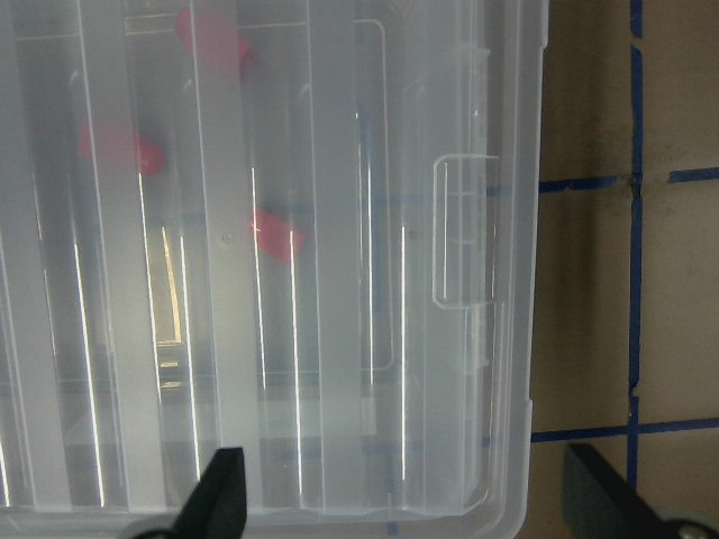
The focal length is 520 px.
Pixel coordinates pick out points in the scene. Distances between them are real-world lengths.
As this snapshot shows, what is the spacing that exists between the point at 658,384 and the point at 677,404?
2.9 cm

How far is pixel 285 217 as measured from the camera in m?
0.303

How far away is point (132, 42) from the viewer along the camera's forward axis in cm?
29.0

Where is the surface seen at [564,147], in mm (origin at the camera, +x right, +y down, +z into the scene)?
(174, -104, 456)

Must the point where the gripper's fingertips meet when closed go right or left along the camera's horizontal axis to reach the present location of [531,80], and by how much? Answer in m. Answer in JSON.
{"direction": "right", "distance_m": 0.075}

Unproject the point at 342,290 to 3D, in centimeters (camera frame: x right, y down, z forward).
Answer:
(-1.5, 1.5, 31.2)

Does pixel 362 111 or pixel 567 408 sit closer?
pixel 362 111

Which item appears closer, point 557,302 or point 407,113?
point 407,113

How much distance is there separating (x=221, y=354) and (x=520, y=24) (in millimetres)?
250

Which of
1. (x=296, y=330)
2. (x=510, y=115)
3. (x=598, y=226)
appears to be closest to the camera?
(x=510, y=115)

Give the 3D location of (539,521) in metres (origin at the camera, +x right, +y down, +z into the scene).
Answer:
(0.174, 0.256, 0.518)

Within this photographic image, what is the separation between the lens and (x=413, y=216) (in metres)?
0.303

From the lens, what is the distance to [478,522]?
310mm

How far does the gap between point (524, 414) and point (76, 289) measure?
0.275 m

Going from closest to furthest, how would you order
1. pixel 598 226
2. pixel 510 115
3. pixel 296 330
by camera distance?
pixel 510 115, pixel 296 330, pixel 598 226

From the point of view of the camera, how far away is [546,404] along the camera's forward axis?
0.498 meters

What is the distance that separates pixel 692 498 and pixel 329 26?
0.550 m

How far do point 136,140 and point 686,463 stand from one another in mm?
560

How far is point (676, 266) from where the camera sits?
0.473m

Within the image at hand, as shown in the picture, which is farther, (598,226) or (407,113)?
(598,226)

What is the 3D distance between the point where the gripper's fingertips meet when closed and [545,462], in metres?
0.407

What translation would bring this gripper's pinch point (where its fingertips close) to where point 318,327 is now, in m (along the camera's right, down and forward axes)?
(-0.040, -0.023, 0.156)

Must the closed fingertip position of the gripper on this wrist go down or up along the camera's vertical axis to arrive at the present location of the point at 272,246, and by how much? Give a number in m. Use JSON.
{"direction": "up", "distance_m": 0.072}

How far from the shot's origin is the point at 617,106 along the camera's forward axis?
448 millimetres

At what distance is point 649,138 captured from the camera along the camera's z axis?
453 mm

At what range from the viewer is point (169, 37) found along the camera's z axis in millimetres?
290

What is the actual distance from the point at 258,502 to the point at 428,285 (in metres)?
0.176
